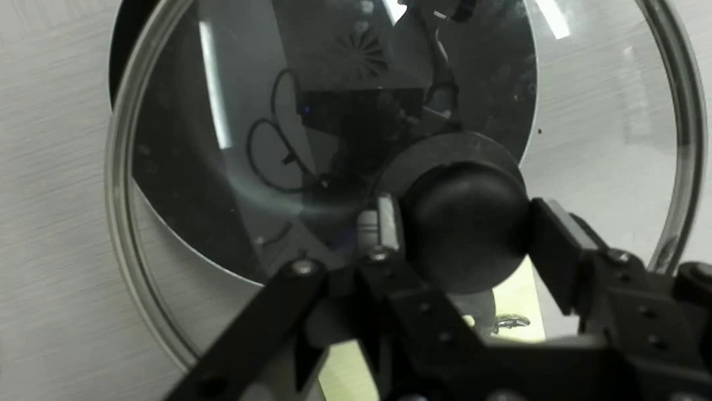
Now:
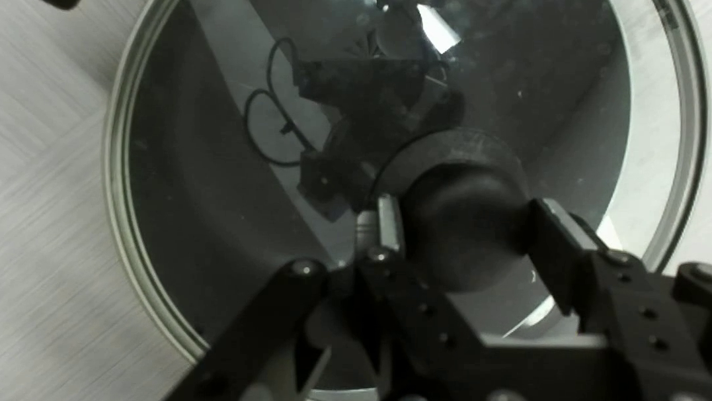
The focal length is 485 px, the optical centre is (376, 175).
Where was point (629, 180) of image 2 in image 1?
hidden
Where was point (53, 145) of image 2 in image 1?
[96, 15]
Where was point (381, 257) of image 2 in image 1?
on the gripper
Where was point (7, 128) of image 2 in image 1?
out of view
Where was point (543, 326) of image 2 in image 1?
hidden
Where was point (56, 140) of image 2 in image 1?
[100, 12]
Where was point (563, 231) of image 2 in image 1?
on the gripper
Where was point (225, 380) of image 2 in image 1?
on the gripper
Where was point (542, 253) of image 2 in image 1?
on the gripper
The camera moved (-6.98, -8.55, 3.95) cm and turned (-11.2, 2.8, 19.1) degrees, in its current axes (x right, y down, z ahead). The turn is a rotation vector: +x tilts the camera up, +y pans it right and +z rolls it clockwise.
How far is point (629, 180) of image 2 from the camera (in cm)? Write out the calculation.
Same point in image 1: hidden, so can't triangulate
Depth by eye: about 40.8 cm
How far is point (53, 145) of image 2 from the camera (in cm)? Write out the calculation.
Same point in image 1: (96, 15)
Lens distortion: small
Corrected for the turn = (96, 15) rotated by (11.2, -2.8, -19.1) degrees = (-15, 16)
Shift in y = 16 - 145 = -129 px
Pixels from centre = 16 - 175 = -159 px
Depth = (focal length * move down - pixels from centre * move ahead) / shift = (485 * (-8.55) - (-159) * 3.95) / (-129) = (-4146.75 - (-628.05)) / (-129) = -3518.7 / (-129) = 27.3 cm
